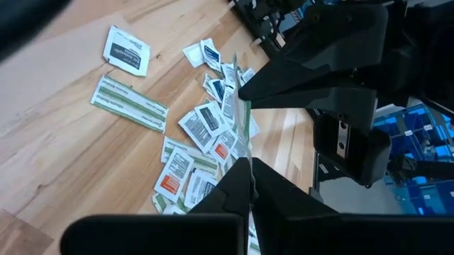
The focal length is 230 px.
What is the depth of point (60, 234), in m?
0.18
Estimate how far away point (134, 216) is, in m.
0.04
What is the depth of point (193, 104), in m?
0.34
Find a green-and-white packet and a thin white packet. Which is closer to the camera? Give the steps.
Green-and-white packet: at (115, 98), depth ≈ 25.1 cm
Thin white packet: at (126, 52), depth ≈ 28.0 cm
Comparison: 25.1 < 28.0
Closer: green-and-white packet
